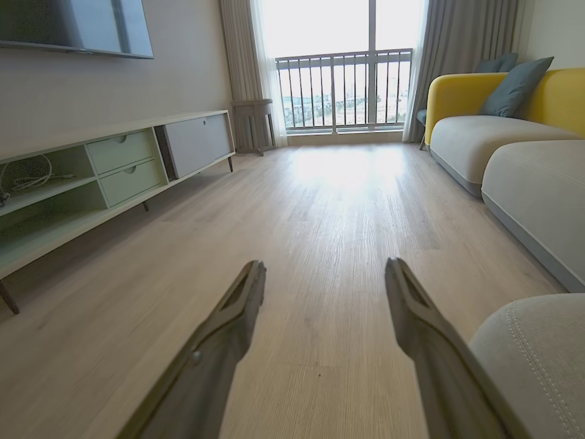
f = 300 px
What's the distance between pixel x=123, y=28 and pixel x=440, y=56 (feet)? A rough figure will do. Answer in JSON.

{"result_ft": 9}

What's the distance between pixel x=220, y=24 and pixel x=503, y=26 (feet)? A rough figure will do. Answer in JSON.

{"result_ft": 9}

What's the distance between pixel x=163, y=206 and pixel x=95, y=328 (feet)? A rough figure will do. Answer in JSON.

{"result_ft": 4}

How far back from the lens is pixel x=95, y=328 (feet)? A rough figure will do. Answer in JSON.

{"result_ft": 3}

